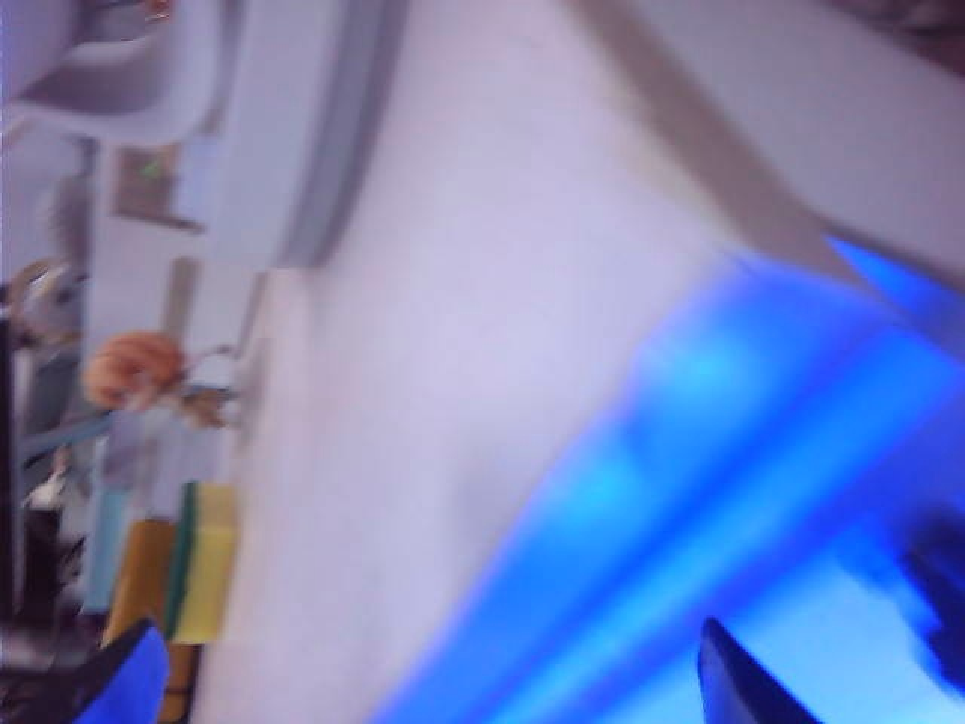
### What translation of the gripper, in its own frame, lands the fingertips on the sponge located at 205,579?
Left 6.5 inches, down 9.6 inches, forward 8.5 inches.

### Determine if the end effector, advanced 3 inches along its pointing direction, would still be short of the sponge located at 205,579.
Yes.

